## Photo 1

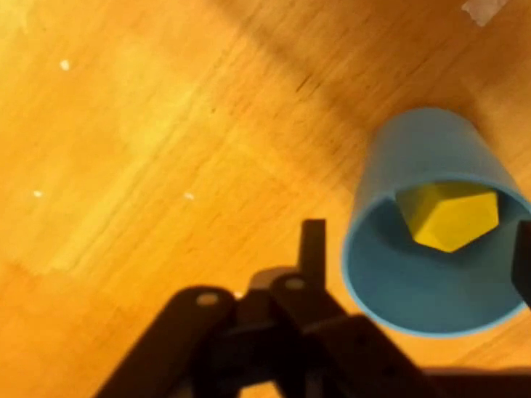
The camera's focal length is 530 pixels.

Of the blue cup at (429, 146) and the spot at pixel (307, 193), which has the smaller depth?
blue cup at (429, 146)
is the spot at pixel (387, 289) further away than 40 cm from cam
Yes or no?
No
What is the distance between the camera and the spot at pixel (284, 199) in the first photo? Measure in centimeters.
28.9
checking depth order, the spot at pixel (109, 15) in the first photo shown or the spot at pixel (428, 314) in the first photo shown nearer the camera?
spot at pixel (428, 314) in the first photo shown
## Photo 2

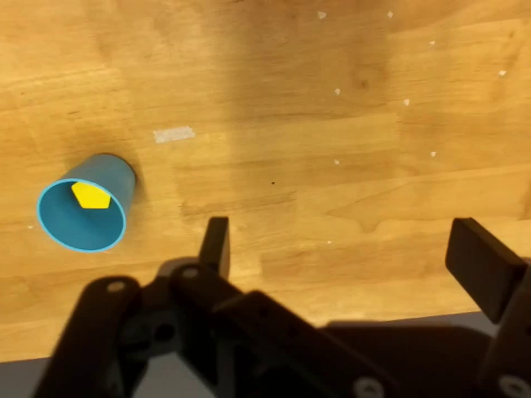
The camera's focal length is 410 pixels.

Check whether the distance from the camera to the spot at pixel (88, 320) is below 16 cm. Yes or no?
Yes
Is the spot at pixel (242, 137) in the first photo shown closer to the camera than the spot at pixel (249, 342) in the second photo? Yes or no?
No
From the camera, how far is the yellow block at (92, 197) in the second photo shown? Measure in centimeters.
41.9
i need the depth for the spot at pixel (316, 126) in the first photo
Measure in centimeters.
26.3
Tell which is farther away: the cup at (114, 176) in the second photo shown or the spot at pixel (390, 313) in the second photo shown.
spot at pixel (390, 313) in the second photo shown
